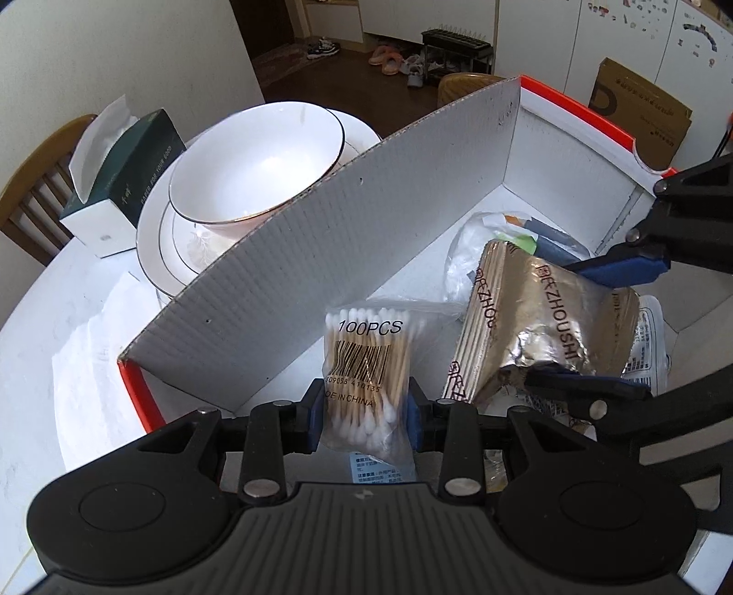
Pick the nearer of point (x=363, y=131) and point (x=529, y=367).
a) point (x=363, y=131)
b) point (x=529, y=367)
b
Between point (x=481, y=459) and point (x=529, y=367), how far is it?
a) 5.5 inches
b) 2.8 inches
b
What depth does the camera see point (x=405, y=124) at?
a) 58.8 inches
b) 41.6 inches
a
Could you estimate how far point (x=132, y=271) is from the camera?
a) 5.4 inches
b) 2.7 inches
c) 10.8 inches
c
